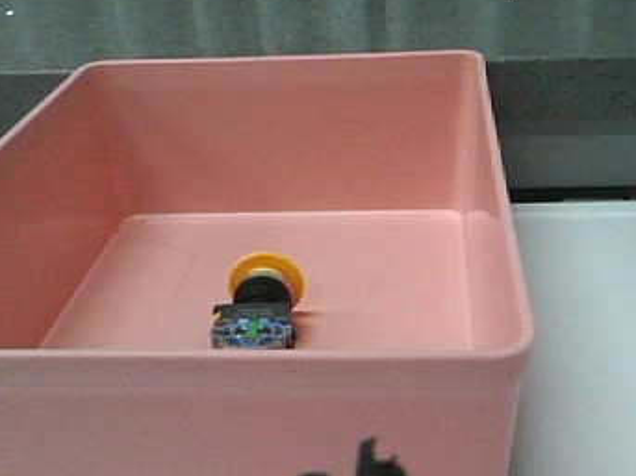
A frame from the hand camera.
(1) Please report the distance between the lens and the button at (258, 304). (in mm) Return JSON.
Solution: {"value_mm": 432}
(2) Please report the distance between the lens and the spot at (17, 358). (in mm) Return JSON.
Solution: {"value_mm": 281}
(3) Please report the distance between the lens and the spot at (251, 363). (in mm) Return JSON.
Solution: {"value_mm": 274}
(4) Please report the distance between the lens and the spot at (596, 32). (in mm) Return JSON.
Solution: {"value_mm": 597}
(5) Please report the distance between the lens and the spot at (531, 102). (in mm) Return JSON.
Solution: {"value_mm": 566}
